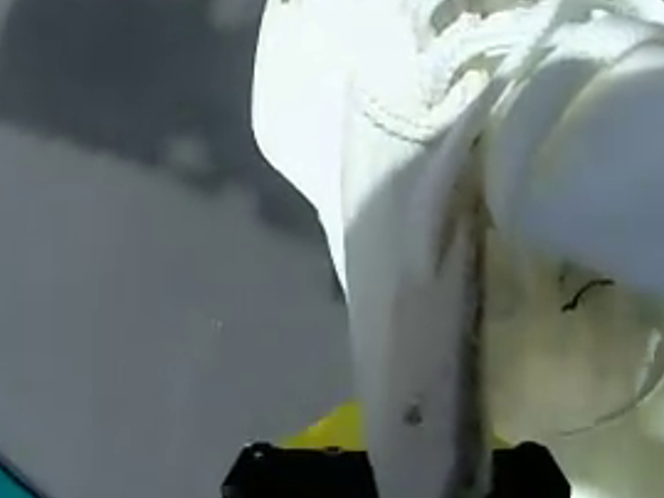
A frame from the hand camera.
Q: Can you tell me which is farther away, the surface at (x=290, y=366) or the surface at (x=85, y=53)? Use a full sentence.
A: Of the pair the surface at (x=290, y=366) and the surface at (x=85, y=53), the one farther out is the surface at (x=85, y=53).
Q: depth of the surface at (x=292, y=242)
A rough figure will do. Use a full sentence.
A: The distance from the camera to the surface at (x=292, y=242) comes out to 26 cm.
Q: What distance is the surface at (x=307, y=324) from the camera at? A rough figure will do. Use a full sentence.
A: Measured from the camera, the surface at (x=307, y=324) is 25 cm away.
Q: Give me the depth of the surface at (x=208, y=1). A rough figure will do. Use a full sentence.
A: The surface at (x=208, y=1) lies at roughly 27 cm from the camera.
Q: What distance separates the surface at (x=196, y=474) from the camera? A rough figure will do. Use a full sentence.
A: The range from the camera to the surface at (x=196, y=474) is 28 cm.
